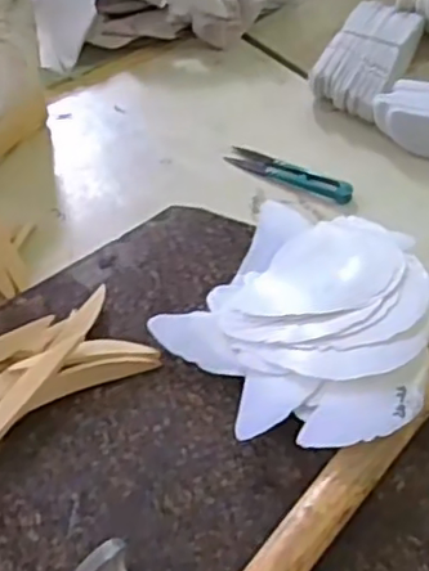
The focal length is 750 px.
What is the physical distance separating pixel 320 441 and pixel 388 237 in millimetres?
159

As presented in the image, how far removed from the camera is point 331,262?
1.506ft

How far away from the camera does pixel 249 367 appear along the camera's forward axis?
1.362ft

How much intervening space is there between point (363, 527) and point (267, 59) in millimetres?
435

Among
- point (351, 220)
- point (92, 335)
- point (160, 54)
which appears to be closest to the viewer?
point (92, 335)

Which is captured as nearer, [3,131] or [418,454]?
[418,454]

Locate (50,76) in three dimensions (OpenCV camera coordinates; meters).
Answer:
(-0.134, -0.173, 0.621)

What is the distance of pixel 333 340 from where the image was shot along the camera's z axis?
0.409 metres

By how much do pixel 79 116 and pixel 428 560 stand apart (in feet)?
1.360

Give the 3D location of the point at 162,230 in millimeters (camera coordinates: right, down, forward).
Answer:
(-34, -37, 502)

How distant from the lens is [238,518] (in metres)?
0.378

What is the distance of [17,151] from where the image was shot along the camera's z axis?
567 mm

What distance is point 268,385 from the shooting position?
15.90 inches

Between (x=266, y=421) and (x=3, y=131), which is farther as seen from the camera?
(x=3, y=131)

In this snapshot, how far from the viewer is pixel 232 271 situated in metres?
0.476

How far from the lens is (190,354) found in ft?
1.393

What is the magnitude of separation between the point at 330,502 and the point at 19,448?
161 mm

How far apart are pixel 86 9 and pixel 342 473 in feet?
1.468

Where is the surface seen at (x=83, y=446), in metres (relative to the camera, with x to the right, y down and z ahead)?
(-0.068, 0.084, 0.402)

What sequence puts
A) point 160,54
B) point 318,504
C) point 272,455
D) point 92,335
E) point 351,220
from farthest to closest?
point 160,54
point 351,220
point 92,335
point 272,455
point 318,504

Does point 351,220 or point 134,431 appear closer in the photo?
point 134,431

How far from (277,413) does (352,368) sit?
0.046 meters

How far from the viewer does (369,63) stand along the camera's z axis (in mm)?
606
